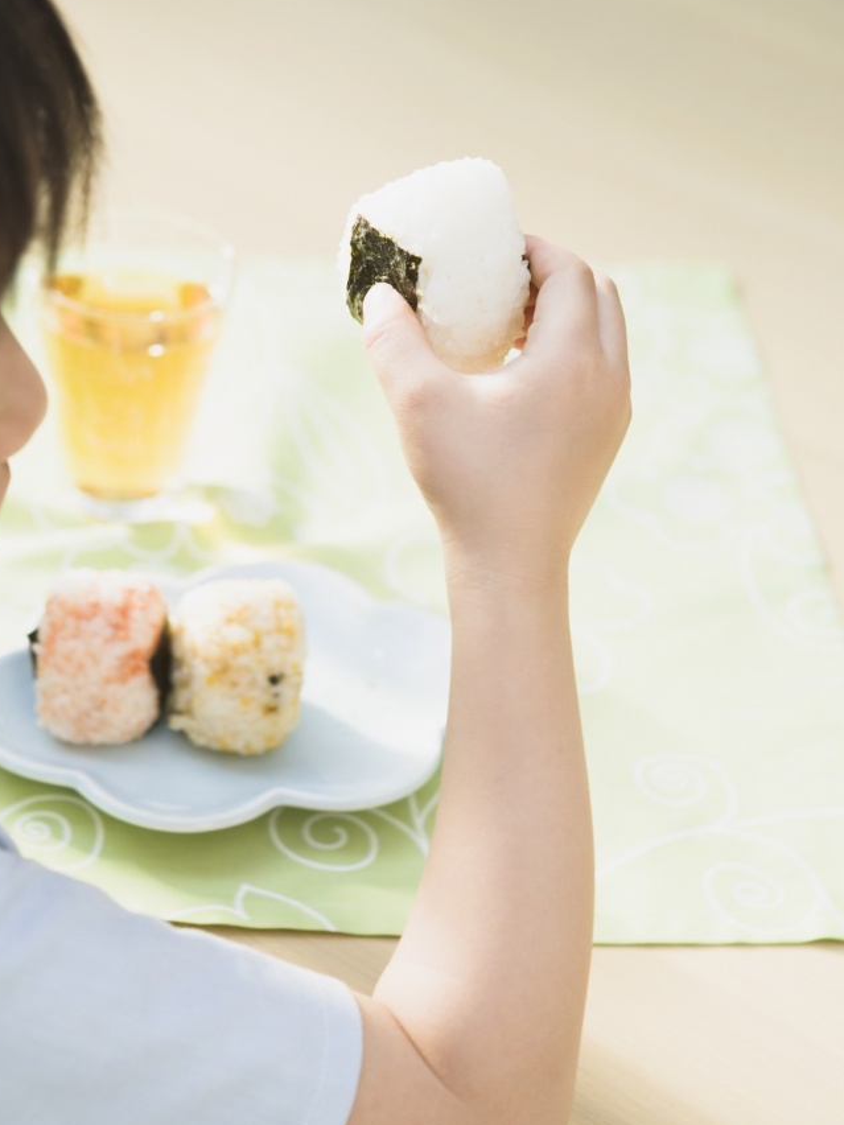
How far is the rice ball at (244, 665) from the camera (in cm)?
75.2
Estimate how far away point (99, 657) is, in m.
0.750
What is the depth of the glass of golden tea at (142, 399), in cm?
94.6
